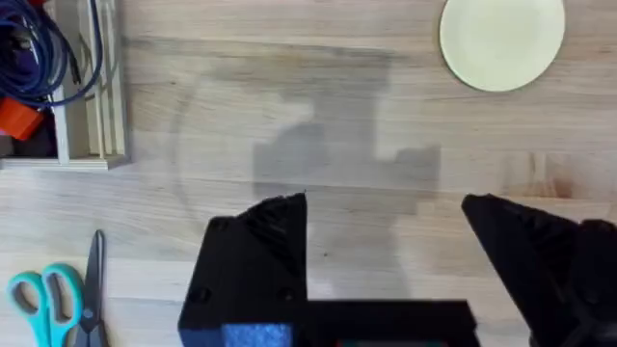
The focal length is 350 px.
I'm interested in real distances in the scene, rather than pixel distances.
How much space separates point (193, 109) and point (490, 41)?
11.67 inches

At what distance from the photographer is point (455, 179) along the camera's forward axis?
14.28 inches

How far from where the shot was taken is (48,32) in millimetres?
295

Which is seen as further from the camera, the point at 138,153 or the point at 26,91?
the point at 138,153

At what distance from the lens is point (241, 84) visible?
1.146 feet

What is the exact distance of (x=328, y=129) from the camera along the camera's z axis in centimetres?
35.6

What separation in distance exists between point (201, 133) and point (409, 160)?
21.5 centimetres

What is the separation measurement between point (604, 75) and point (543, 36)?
0.077 m

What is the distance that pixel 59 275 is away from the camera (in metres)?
0.384

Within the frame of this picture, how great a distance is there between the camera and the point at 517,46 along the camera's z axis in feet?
1.100

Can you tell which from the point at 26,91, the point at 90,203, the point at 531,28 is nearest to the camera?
the point at 26,91

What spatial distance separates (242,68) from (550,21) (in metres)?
0.296

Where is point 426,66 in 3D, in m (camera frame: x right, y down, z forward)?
(0.118, -0.109, 0.344)

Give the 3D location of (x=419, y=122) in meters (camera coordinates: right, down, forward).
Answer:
(0.115, -0.055, 0.353)

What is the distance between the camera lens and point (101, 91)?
13.41 inches

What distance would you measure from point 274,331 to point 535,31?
37.4cm

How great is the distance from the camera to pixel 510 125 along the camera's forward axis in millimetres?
353

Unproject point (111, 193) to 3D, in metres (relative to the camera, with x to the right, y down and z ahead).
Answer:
(-0.205, 0.017, 0.370)

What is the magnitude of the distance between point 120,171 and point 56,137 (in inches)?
2.47

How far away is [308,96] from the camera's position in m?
0.350

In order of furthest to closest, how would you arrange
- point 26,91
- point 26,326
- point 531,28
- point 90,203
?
point 26,326, point 90,203, point 531,28, point 26,91

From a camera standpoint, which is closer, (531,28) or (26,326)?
(531,28)

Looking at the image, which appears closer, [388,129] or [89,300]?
[388,129]
